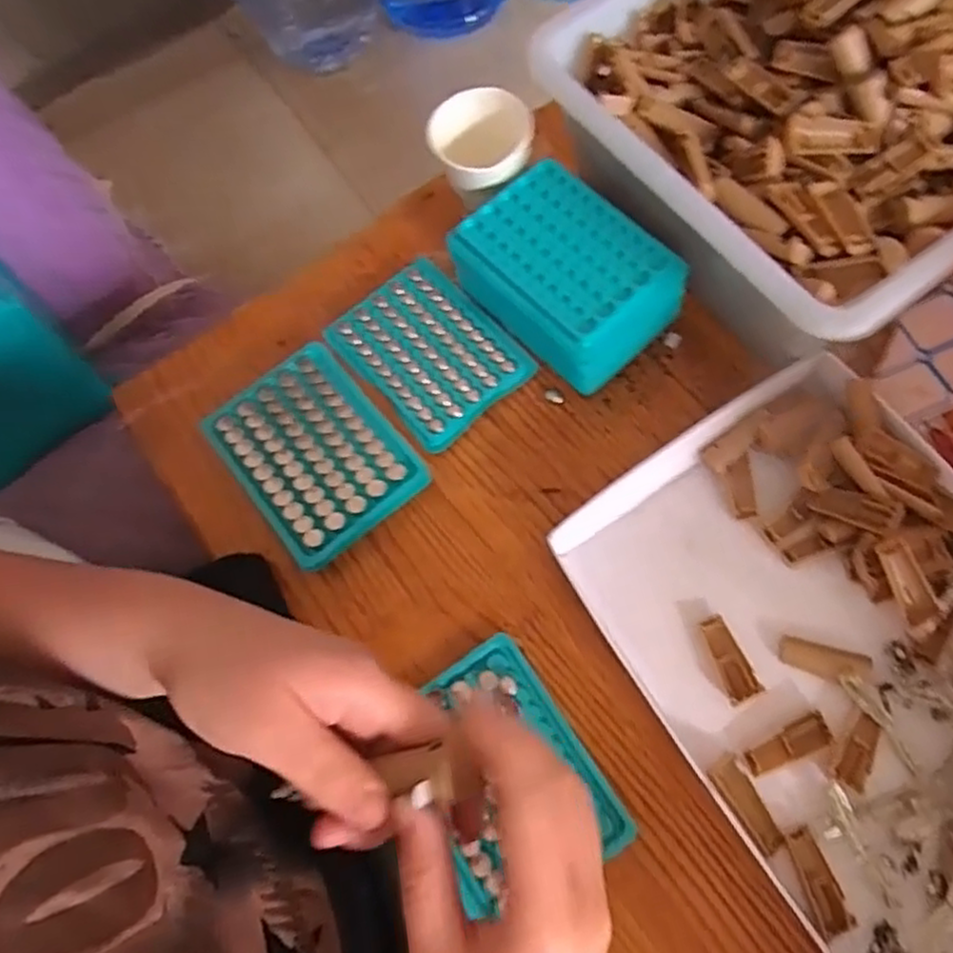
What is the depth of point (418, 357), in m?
0.497
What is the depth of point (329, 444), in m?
0.460
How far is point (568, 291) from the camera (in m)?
0.454
